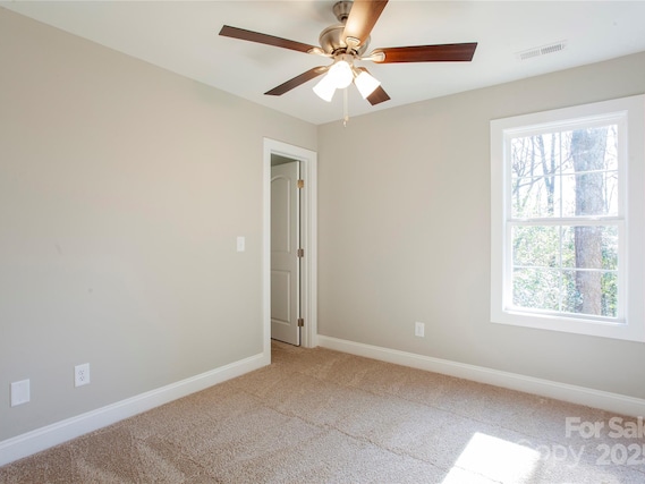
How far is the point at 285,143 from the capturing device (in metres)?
3.59

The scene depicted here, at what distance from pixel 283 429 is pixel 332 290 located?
1.80m

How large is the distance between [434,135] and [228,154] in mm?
1810

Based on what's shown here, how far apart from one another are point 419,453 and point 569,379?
4.61 ft

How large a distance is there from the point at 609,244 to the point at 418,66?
6.02ft

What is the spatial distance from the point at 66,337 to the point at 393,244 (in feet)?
8.66

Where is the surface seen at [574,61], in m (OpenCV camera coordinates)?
(1.74, -1.25, 2.51)

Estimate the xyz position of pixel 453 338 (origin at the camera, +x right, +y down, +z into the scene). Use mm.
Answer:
(1137, 833, 3134)

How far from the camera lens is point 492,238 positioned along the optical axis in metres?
2.92

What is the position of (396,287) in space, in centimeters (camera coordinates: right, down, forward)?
(71, 43, 347)

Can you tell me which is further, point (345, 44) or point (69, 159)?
point (69, 159)

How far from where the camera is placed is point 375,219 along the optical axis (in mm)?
3590

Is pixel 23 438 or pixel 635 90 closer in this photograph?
pixel 23 438

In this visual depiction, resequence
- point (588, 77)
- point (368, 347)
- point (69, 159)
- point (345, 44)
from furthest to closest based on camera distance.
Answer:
1. point (368, 347)
2. point (588, 77)
3. point (69, 159)
4. point (345, 44)

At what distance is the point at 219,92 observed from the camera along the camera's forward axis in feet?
9.80

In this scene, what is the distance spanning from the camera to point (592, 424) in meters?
2.33

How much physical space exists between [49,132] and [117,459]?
1876 mm

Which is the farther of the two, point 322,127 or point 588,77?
point 322,127

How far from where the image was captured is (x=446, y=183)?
10.3 ft

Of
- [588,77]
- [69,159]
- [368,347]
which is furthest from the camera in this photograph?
[368,347]

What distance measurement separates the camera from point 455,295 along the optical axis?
312cm

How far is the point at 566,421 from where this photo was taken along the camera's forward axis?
7.79ft

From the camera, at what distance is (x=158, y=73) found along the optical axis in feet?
8.48
